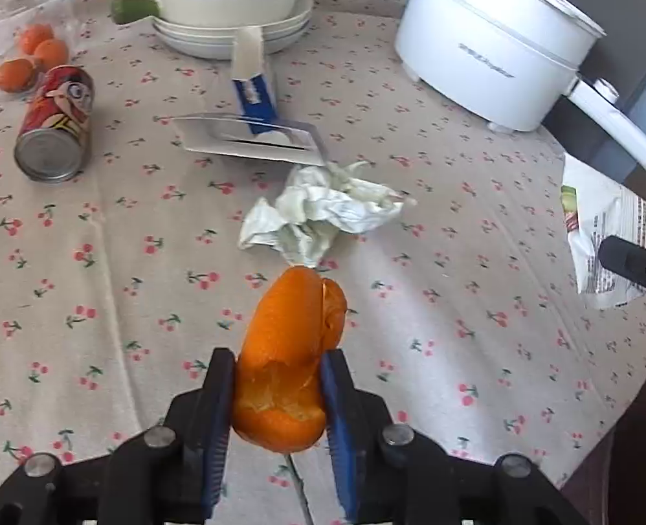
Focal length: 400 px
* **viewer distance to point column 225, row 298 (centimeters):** 23
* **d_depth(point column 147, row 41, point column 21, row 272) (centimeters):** 15
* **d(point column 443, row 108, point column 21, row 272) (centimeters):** 42
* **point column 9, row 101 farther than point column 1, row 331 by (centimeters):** 9
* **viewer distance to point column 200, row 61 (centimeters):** 34
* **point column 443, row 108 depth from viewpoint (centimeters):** 41
